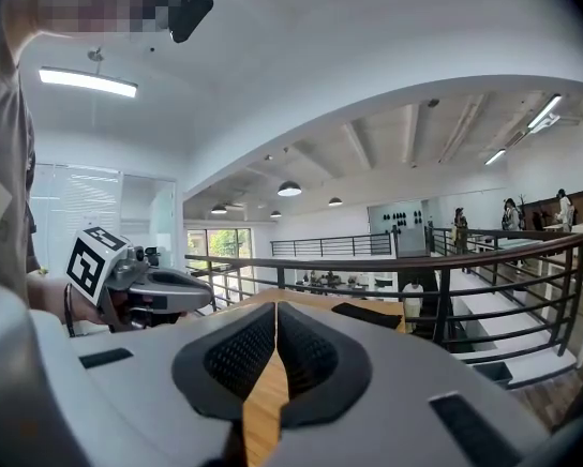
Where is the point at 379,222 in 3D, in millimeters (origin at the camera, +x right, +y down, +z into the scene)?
(3594, -434, 6198)

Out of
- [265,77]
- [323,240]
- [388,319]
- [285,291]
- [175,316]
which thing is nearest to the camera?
[175,316]

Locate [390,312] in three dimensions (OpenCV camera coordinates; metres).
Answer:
(0.524, 0.414, 0.747)

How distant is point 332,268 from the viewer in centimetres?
117.4

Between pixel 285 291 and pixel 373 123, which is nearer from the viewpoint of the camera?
pixel 285 291

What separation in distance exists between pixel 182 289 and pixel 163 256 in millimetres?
3429

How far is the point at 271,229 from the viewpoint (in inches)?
308.41

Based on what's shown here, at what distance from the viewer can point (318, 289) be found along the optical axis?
1312 mm

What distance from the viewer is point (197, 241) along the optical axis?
5919 mm

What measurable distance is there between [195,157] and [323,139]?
10.285 ft

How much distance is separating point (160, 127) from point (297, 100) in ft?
8.822

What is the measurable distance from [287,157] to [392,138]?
3.071 meters

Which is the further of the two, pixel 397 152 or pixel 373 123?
pixel 397 152

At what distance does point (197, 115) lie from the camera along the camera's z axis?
2.264 meters

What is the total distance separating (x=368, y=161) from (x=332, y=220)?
2.623m

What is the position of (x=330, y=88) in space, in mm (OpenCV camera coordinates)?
(337, -1158, 1019)

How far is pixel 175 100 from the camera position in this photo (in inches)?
70.33

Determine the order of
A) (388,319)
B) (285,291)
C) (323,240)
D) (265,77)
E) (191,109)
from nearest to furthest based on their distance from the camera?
(388,319) < (285,291) < (265,77) < (191,109) < (323,240)

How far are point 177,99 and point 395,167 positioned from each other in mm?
6738

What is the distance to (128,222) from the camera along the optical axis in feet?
6.651

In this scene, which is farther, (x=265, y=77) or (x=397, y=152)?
(x=397, y=152)

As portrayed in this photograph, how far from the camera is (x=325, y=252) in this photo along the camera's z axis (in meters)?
6.757

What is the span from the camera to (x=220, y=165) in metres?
1.844
